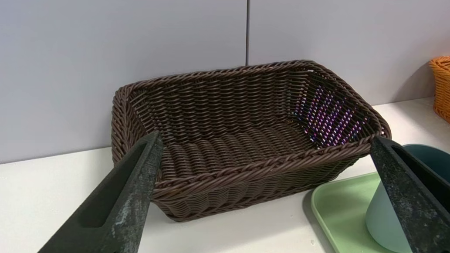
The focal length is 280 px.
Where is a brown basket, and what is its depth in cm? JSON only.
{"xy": [266, 126], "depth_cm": 45.6}
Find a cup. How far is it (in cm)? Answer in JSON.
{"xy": [444, 163], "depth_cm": 27.2}
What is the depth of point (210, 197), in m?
0.290
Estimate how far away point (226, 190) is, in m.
0.286
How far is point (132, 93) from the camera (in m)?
0.358
